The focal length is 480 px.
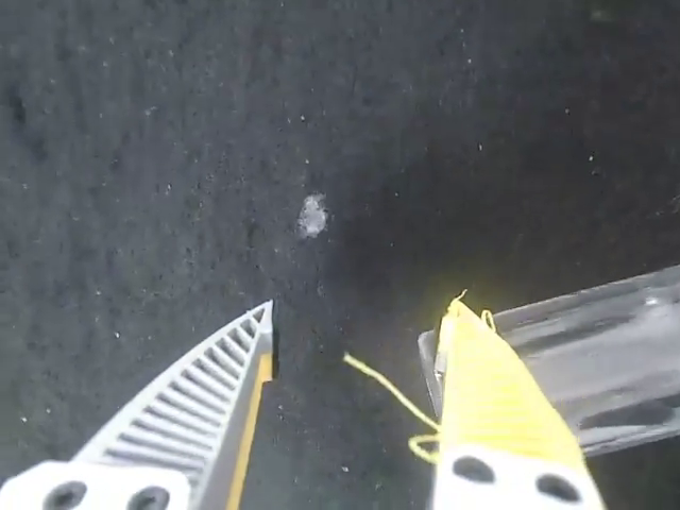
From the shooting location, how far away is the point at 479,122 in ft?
0.463

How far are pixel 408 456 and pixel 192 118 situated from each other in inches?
5.11

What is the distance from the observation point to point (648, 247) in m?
0.146

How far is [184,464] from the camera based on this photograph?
0.256 feet

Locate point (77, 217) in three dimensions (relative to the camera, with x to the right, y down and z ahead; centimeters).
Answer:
(-7.9, -1.0, 15.3)

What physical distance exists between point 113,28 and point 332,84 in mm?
66

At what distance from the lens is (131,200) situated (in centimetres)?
15.1

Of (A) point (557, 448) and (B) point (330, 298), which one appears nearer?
(A) point (557, 448)

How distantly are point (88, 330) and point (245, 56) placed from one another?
0.102 m

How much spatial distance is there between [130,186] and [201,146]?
26 mm

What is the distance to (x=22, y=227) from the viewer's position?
155 millimetres

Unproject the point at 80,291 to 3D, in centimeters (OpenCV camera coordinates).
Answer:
(-8.1, 1.4, 15.8)

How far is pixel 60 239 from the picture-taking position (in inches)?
6.10

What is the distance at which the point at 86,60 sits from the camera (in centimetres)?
14.3

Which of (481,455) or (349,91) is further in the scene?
(349,91)

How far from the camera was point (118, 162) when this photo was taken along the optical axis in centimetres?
14.9

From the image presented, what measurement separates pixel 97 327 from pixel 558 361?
149 millimetres

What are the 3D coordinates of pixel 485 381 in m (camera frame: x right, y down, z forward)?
(0.031, 0.026, 0.096)

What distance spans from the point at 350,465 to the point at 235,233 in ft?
0.290

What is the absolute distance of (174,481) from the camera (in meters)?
0.070

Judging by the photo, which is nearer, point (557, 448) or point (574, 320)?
point (557, 448)
